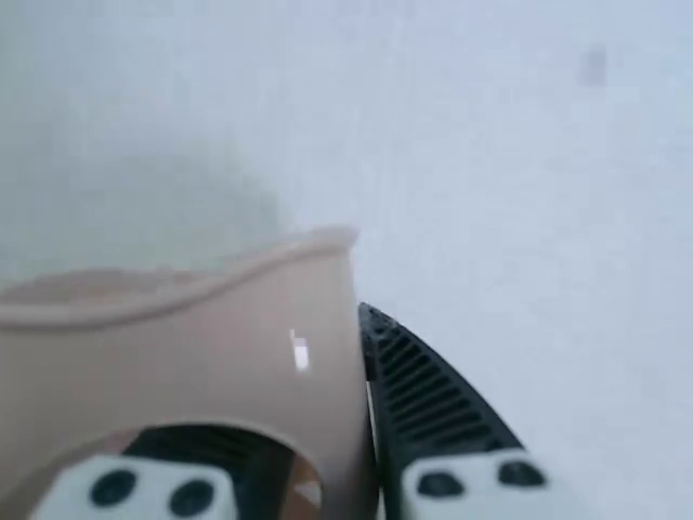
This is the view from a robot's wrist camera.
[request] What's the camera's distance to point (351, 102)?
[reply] around 17.6 cm
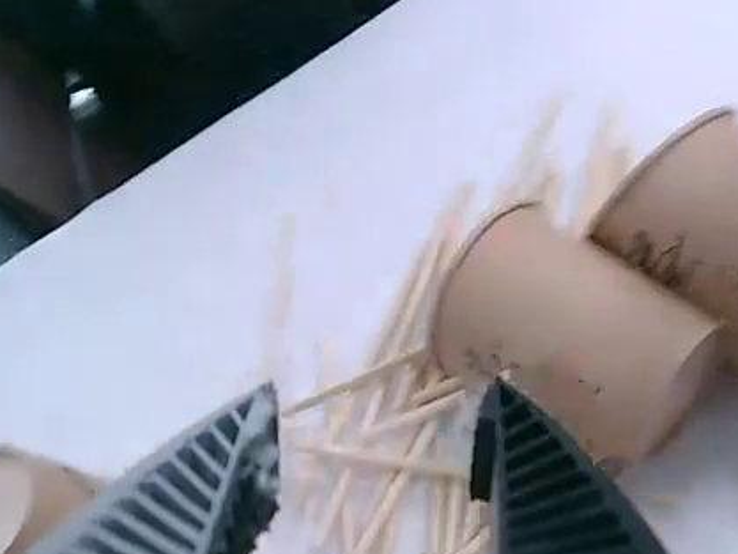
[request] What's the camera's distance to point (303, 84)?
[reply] around 47.0 cm
